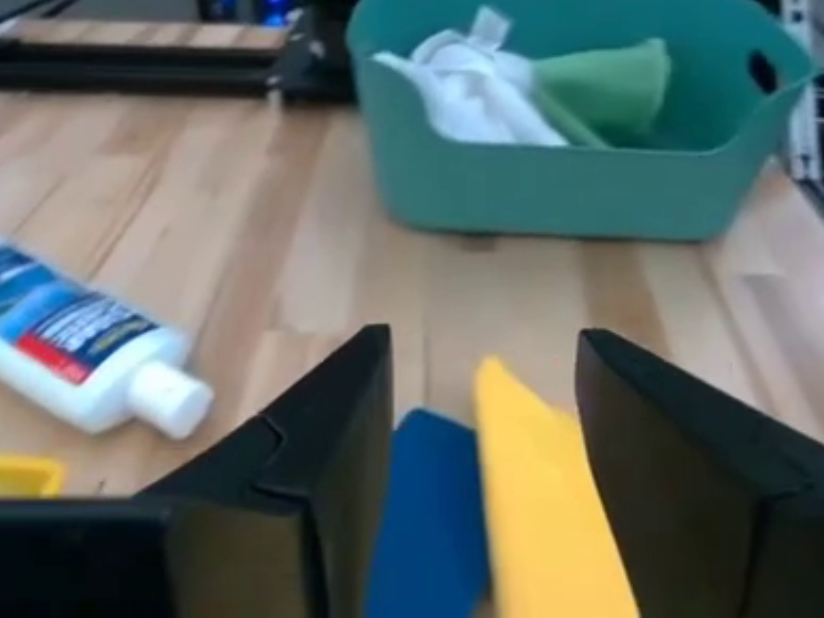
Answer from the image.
**Align with the green cloth @ (599, 94): left or right?**
Right

**Is the blue sponge @ (429, 572) less than 40cm from where the fingers end? Answer yes or no.**
Yes

**Looking at the gripper, is the yellow cloth @ (561, 578) off to its left or its right?**
Right

**Which one, up or down in the camera frame, makes the tool point straight at the yellow cloth @ (561, 578)?**
Down

**How far in front of the tool tip does the green cloth @ (599, 94) sit along the gripper's pointing direction, ignoring sideways offset, in centimetres?**
39.1cm

